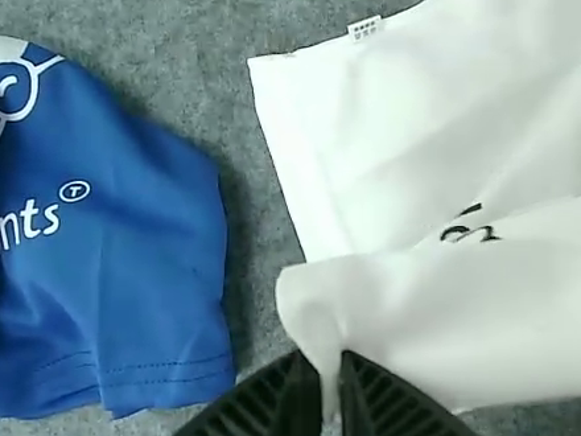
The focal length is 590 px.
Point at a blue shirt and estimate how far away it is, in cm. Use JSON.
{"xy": [60, 282], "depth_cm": 23.5}
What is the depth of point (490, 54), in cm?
24.3
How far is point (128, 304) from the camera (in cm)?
23.2
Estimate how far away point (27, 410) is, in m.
0.269
